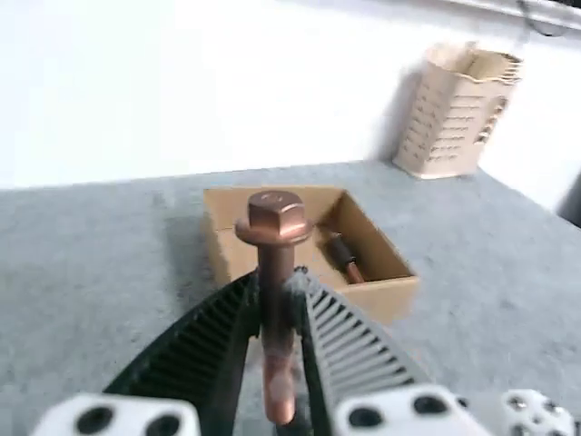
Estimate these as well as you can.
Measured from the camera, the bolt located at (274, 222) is 10 centimetres away.
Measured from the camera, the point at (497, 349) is 36 centimetres away.
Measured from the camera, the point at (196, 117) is 49 centimetres away.
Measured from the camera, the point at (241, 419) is 27 centimetres away.
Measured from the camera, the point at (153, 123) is 47 centimetres away.
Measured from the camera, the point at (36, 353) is 28 centimetres away.
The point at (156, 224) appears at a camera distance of 43 centimetres.
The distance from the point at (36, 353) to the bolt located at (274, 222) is 27 centimetres.
